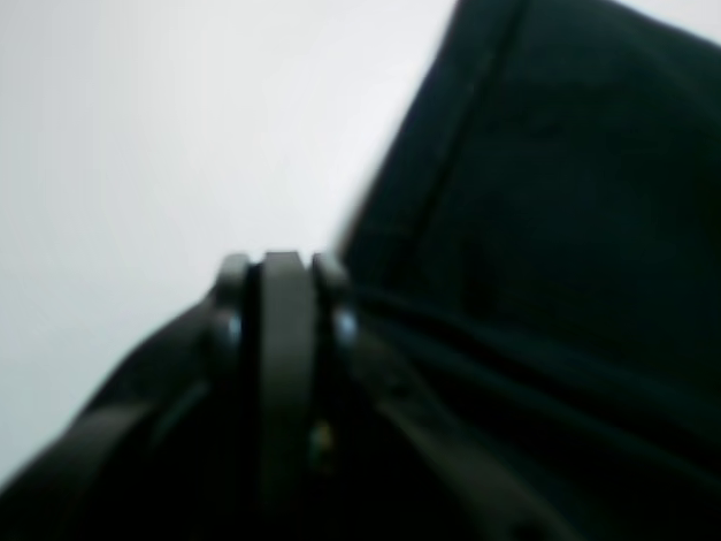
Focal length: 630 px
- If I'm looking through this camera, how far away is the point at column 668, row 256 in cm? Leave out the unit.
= 17.8
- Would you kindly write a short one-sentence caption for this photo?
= A blurry close-up shows dark fabric against a pale background, with a gripper at the bottom.
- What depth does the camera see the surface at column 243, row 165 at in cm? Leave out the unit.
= 16.4
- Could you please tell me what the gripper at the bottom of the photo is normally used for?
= Grasping and holding objects
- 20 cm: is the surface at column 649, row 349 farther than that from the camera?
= Nope.
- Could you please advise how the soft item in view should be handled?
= Grip it gently, without tugging
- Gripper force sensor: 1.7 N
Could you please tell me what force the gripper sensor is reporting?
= 1.7 N
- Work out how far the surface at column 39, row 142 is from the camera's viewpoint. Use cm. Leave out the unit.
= 15.7
